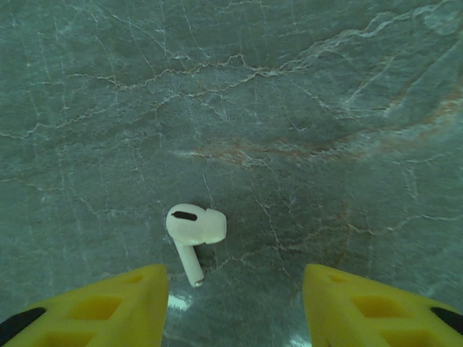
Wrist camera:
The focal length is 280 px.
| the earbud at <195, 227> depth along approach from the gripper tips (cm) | 1.6 |
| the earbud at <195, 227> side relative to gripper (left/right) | left |
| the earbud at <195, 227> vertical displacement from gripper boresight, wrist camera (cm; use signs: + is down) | -0.8 |
